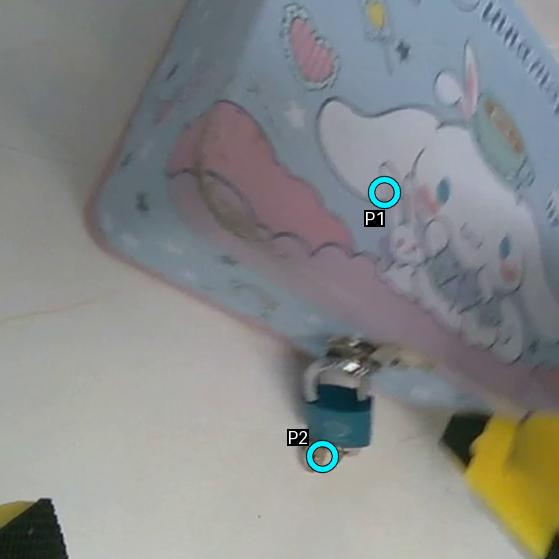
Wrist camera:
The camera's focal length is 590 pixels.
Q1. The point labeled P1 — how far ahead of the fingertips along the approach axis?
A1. 0.086 metres

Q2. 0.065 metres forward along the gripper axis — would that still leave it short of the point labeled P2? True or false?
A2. true

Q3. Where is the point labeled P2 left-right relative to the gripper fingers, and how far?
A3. left: 0.009 metres

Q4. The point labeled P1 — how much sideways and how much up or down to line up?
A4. right: 0.010 metres, up: 0.032 metres

